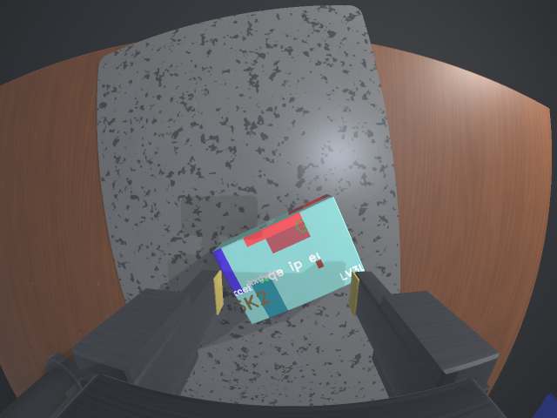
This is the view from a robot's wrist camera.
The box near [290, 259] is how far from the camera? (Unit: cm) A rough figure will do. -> Around 20 centimetres.
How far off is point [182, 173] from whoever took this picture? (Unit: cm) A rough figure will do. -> Estimated at 23 centimetres.
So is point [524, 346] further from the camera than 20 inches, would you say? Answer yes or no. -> Yes
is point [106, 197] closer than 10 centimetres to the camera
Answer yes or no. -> No
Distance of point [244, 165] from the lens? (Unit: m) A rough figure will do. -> Estimated at 0.23 metres.
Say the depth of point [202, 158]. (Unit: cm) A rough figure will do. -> The depth is 23 centimetres.
